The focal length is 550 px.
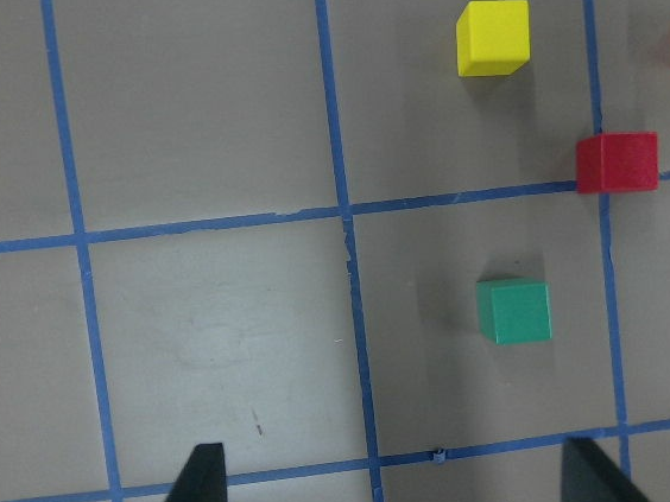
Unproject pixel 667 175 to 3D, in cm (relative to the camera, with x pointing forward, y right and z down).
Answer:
(50.8, 31.0, -7.1)

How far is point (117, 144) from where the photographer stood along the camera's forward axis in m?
0.493

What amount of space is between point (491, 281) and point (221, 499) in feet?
1.307

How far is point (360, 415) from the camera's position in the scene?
1.676ft

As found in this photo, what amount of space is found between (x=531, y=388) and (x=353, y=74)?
1.097 feet

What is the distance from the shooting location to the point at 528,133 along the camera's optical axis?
1.647 feet

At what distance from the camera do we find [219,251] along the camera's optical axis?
1.640 ft

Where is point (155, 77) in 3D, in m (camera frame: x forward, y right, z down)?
(0.491, -0.159, -0.153)

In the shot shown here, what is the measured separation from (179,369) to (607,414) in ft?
1.322

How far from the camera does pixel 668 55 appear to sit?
0.502 meters

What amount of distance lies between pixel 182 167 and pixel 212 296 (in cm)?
11.8

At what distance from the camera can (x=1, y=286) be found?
0.497m

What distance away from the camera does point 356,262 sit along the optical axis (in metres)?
0.503

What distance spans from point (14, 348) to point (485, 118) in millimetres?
473

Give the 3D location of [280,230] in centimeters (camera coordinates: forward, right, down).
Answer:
(50.0, -4.9, -1.8)

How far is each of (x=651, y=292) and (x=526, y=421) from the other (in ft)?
0.556

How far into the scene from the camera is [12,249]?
0.495 metres

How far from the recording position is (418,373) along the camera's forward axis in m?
0.510
